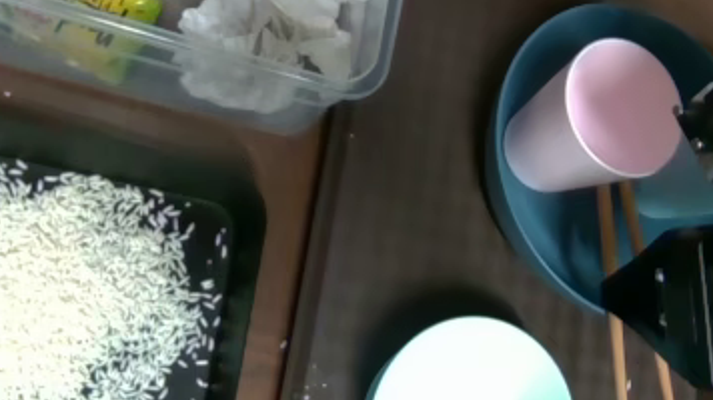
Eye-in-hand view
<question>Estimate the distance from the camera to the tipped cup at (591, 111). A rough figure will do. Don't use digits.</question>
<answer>Three hundred forty-four millimetres</answer>
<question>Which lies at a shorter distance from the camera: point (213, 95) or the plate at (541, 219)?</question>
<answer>Point (213, 95)</answer>
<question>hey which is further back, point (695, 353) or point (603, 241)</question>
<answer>Point (603, 241)</answer>
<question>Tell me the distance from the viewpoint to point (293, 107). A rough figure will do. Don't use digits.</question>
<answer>Three hundred thirty-four millimetres</answer>
